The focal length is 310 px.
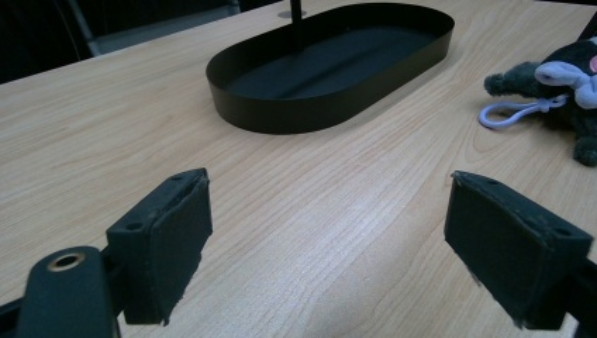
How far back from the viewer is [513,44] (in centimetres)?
35.0

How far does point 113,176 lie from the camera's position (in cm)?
21.7

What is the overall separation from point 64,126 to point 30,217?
11.9cm

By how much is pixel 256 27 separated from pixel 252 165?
1.104ft

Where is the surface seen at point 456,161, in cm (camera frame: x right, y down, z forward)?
(10.8, -0.5, 20.5)

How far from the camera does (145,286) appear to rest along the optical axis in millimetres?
66

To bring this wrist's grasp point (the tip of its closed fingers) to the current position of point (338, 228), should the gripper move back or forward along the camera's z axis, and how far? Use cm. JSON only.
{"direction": "forward", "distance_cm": 5.7}

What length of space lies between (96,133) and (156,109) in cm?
5.5

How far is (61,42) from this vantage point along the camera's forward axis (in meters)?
1.274

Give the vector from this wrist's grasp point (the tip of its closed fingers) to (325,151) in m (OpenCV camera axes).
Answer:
(0.010, -0.019, 0.110)

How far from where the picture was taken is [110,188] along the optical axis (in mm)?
207

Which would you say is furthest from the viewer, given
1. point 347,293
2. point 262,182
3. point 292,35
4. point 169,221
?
point 292,35

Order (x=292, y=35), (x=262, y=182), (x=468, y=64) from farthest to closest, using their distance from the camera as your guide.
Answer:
(x=292, y=35)
(x=468, y=64)
(x=262, y=182)

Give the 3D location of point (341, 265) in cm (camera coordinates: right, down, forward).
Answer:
(2.2, 4.8, 15.2)

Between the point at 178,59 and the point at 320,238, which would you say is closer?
the point at 320,238

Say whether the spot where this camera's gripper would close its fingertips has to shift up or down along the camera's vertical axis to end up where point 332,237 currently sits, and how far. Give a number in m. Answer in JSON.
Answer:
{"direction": "down", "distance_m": 0.031}

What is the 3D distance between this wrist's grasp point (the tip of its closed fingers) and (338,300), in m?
0.060

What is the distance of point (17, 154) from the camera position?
24.6 centimetres

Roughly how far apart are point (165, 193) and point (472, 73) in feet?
1.050

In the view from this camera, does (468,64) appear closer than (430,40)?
Yes

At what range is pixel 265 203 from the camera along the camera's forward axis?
0.188m

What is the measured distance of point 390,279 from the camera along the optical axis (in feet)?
0.475

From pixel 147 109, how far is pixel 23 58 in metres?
1.274

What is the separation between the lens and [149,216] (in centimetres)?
6.8

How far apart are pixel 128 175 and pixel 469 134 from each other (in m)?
0.251

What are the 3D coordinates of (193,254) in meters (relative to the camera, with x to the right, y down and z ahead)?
(-0.028, 0.023, 0.083)
